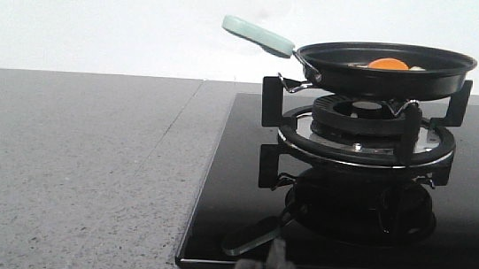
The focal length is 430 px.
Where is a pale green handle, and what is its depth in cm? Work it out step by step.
Position in the image: (272, 42)
Edges: (223, 21), (293, 52)
Size in the image = sqrt((293 - 223)^2 + (52 - 21)^2) = 77 px
True size ≈ 6.3 cm
Depth = focal length * true size / size in the image = 430 * 6.3 / 77 = 35.2 cm
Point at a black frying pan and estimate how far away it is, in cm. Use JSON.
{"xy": [346, 73], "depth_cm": 35.9}
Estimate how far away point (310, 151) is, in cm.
40.3
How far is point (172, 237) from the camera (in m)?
0.278
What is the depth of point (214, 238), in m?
0.273
